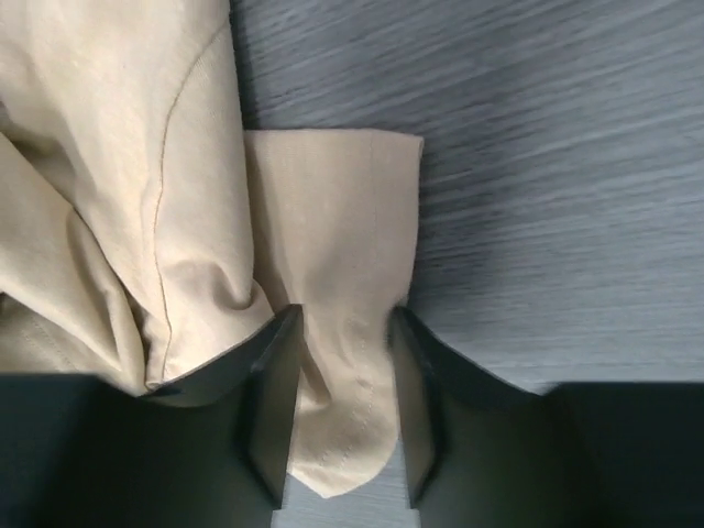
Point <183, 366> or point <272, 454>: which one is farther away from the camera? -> point <183, 366>
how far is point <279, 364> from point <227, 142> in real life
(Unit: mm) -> about 71mm
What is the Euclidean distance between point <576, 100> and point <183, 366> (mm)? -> about 176mm
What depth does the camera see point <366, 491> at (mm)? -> about 202mm
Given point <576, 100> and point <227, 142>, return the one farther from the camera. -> point <227, 142>
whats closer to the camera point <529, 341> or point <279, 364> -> point <279, 364>
